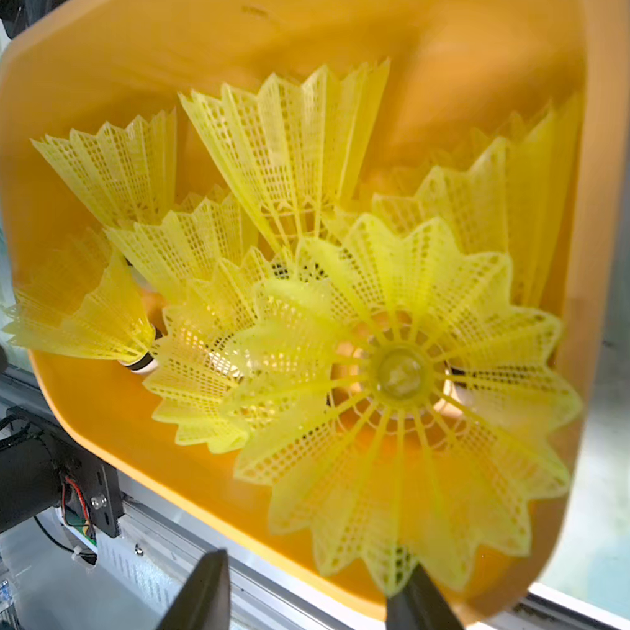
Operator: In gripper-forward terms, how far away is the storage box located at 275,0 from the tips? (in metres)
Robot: 0.084 meters
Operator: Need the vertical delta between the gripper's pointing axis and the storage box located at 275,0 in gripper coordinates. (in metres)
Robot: up: 0.112 meters
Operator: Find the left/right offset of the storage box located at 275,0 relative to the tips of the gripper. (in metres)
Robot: left: 0.006 meters
